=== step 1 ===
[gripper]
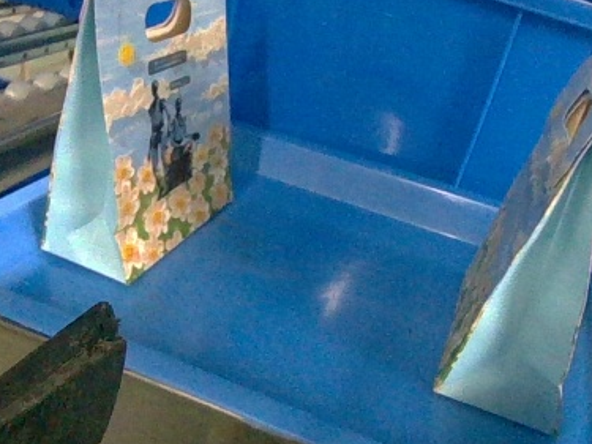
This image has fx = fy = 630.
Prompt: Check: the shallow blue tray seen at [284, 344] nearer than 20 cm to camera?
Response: nope

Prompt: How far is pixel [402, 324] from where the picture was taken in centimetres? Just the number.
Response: 35.6

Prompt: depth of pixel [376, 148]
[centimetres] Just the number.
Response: 46.0

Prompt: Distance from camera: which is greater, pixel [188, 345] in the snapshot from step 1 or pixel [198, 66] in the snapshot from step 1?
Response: pixel [198, 66] in the snapshot from step 1

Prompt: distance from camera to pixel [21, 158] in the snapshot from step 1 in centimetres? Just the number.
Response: 44.7

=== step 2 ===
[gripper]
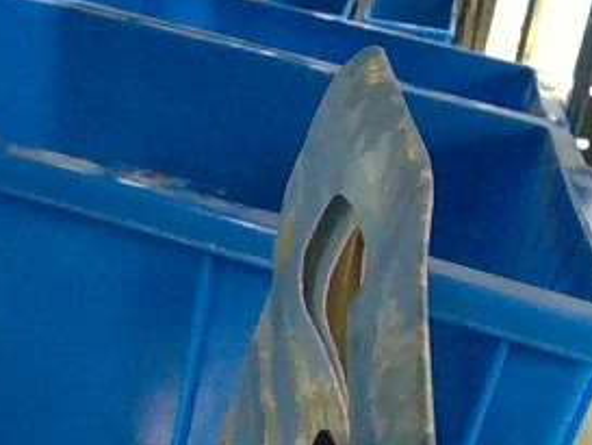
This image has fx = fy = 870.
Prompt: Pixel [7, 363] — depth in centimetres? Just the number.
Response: 31.4

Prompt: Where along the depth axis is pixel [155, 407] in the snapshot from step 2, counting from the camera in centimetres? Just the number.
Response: 30.5

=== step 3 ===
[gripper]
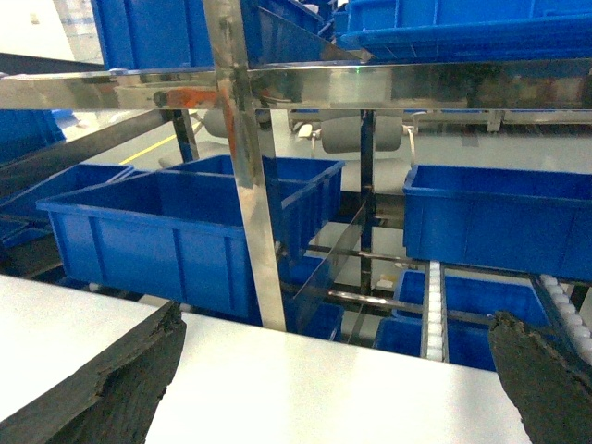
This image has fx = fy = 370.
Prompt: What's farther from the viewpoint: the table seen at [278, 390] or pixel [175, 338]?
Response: table seen at [278, 390]

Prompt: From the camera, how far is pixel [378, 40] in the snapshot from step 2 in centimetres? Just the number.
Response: 87.9

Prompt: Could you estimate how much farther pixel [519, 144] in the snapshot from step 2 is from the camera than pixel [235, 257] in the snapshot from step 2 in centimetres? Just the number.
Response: 32.1

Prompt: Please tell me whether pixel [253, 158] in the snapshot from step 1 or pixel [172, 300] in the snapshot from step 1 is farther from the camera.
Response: pixel [253, 158] in the snapshot from step 1

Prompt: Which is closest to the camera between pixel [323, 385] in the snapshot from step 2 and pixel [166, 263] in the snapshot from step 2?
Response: pixel [323, 385] in the snapshot from step 2

